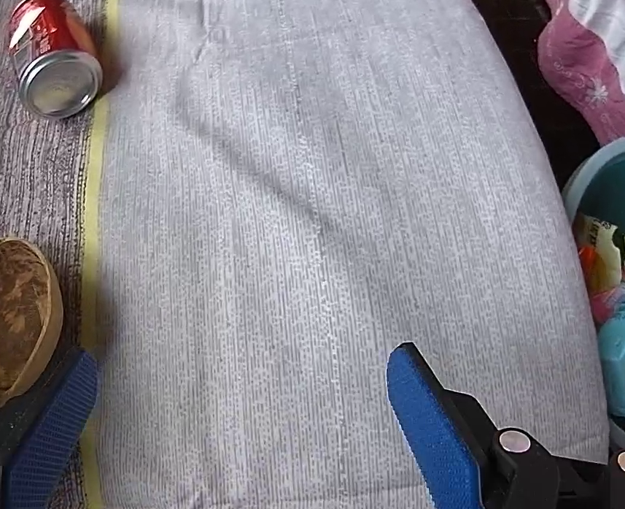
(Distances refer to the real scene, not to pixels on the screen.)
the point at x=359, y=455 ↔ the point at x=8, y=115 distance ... 32.6 centimeters.
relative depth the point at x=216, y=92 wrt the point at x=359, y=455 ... 6.2 centimeters.
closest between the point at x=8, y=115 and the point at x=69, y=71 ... The point at x=69, y=71.
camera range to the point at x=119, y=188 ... 23.8 centimeters.
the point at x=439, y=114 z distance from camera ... 23.1 centimeters.
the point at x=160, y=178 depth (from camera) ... 23.9 centimeters.
